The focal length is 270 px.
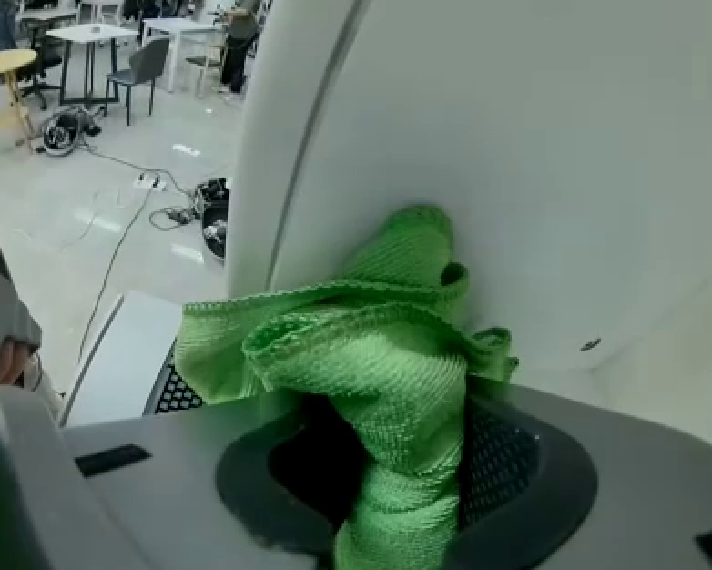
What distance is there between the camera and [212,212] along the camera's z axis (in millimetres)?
1597

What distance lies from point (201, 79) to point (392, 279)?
332.7cm

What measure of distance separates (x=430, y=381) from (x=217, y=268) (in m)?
1.654

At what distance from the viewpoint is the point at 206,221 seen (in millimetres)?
1556

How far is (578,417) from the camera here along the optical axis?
5.8 cm

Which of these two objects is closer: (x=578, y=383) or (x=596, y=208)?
(x=596, y=208)

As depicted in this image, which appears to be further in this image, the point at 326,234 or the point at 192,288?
the point at 192,288

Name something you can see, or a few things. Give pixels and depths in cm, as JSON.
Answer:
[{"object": "cloth", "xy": [381, 365], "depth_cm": 6.9}]

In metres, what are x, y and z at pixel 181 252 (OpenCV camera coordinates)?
(-1.019, -0.160, 1.520)

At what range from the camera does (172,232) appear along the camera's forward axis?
1.562 metres

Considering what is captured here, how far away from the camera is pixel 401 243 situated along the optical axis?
0.286 feet

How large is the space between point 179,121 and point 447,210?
2.967 metres

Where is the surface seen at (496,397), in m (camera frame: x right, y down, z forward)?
(0.042, 0.037, 0.078)

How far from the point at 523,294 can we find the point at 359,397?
0.260 feet

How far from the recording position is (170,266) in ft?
4.792

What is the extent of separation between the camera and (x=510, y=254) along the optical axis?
0.086 meters

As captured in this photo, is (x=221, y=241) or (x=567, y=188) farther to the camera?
(x=221, y=241)

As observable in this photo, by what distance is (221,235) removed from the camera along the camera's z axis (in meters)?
1.499
